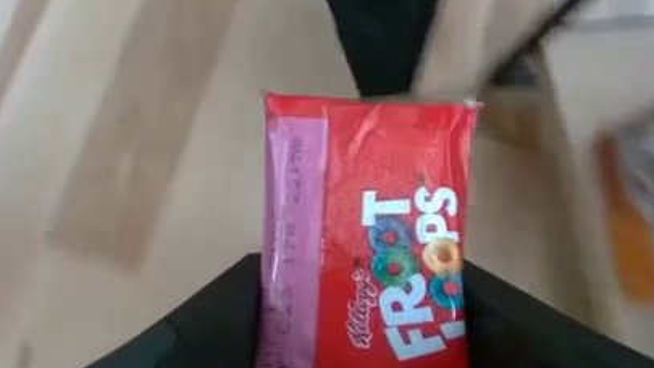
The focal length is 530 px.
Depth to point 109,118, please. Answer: 241 mm
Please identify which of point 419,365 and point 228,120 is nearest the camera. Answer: Point 419,365
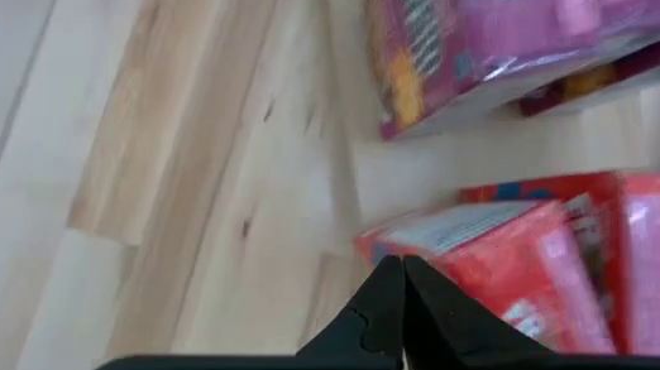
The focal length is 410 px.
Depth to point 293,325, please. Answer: 261 mm
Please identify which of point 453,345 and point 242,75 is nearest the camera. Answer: Point 453,345
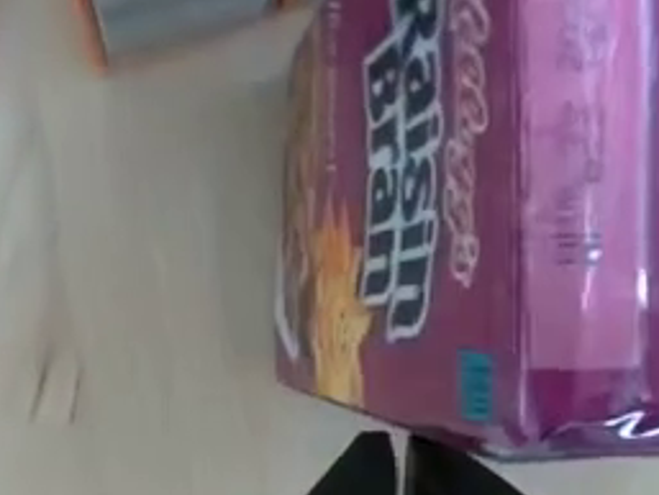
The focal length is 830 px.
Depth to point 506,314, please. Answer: 78 mm
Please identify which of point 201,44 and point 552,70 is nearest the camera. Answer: Point 552,70
